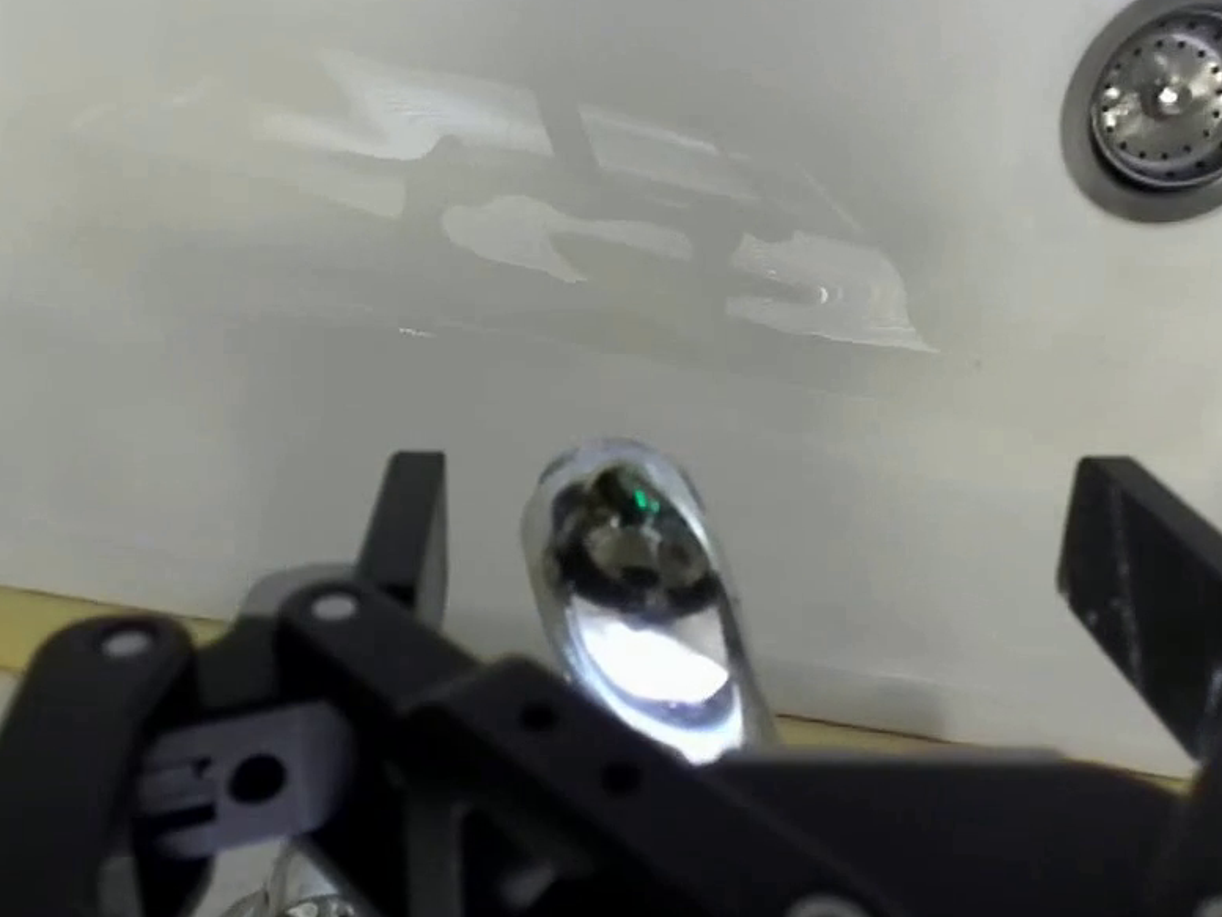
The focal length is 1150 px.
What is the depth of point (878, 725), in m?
0.464
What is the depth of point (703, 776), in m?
0.084
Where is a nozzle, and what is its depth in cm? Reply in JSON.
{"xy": [644, 603], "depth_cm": 16.3}
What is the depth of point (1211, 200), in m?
0.538
